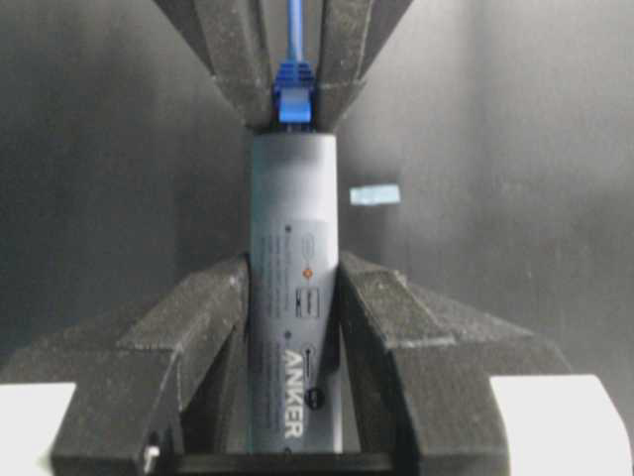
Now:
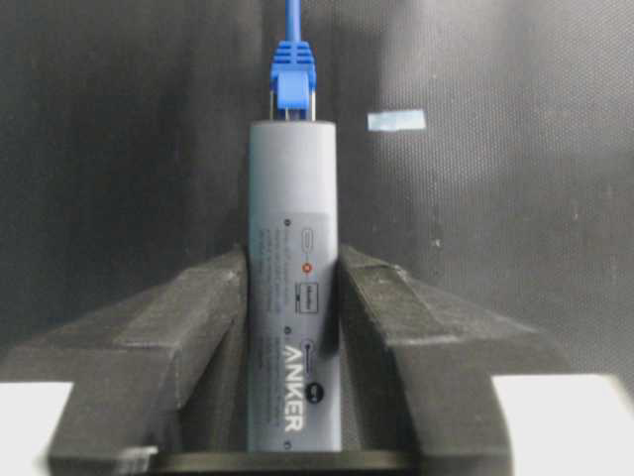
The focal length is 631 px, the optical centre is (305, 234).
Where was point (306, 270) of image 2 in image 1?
moved
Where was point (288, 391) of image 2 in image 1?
moved
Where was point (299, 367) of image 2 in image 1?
moved
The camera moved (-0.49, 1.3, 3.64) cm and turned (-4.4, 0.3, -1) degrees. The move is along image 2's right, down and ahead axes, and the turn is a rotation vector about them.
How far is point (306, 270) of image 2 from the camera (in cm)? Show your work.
In image 1: it moved, so can't triangulate
Depth ≈ 14.2 cm
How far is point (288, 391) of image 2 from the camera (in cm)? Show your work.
In image 1: it moved, so can't triangulate
Depth ≈ 13.8 cm
